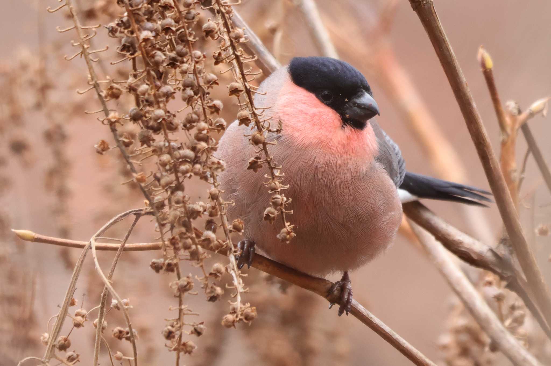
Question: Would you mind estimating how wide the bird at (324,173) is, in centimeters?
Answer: around 6.8 cm

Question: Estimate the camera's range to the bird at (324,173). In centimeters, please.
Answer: around 30.3 cm

